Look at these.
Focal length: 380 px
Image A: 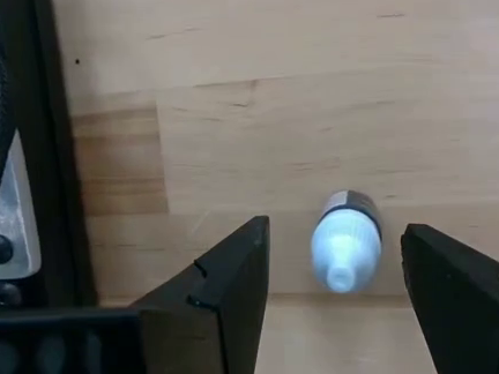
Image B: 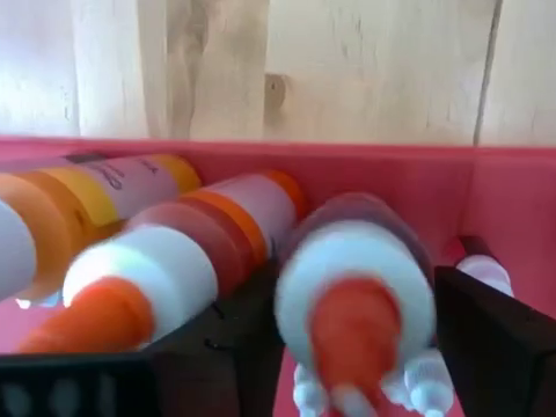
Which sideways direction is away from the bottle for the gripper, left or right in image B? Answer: right
